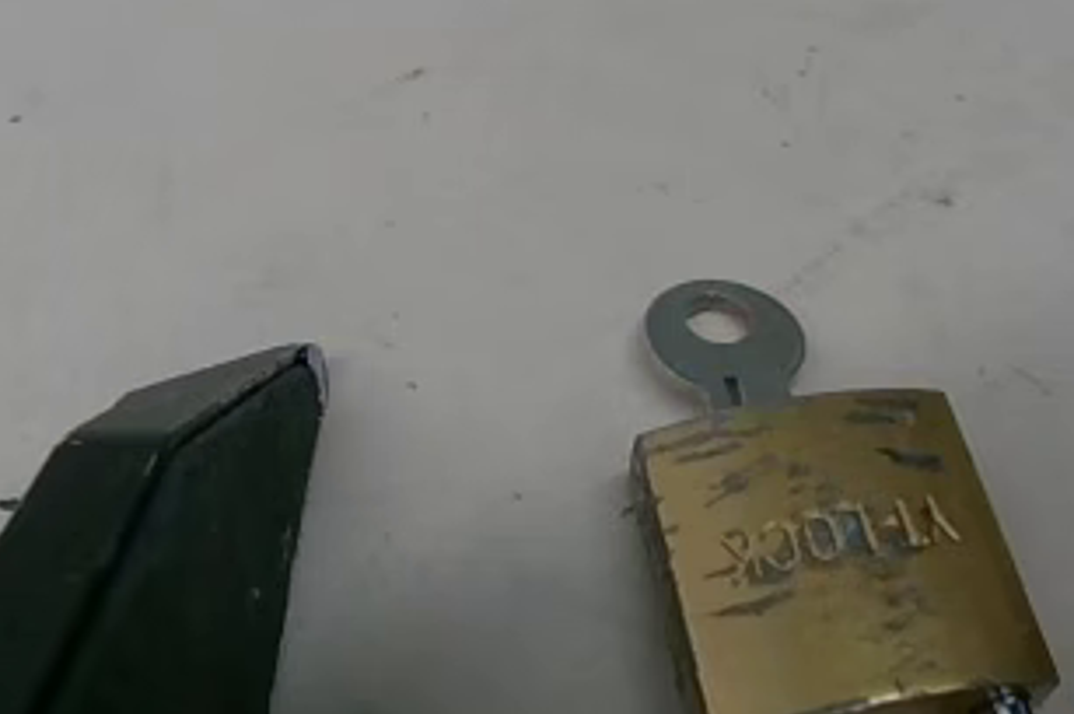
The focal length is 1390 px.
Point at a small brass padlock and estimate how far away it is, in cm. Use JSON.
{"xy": [823, 533], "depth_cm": 9.1}
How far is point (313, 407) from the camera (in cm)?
9.9
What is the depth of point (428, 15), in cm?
12.8
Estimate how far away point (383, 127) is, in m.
0.120
